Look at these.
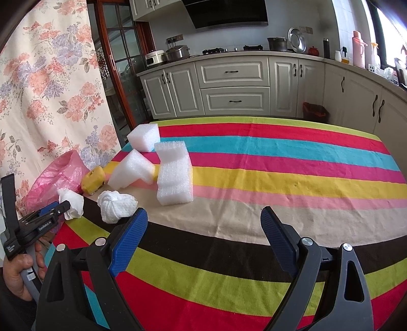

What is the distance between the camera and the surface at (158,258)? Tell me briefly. Somewhere near 17.5 cm.
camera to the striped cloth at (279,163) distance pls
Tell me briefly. 26.2 cm from the camera.
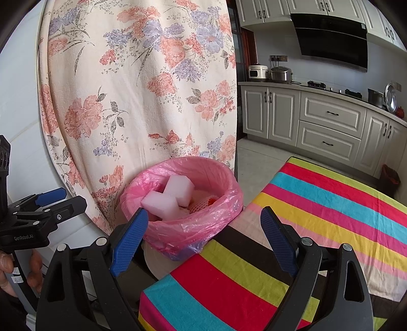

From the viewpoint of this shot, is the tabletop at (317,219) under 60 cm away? yep
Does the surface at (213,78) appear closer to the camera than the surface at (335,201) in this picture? nope
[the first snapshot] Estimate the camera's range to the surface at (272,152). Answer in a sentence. Its depth is about 28.7 cm.
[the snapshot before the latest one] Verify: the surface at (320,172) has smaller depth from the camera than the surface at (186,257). nope
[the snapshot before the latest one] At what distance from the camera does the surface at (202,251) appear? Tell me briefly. Maybe 17.5 cm.
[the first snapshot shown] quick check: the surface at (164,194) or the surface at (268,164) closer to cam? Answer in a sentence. That would be the surface at (164,194).
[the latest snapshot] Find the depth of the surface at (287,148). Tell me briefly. Maybe 168.0 cm.
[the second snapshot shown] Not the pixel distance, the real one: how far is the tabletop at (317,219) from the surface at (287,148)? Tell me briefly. 163.0 cm or so.
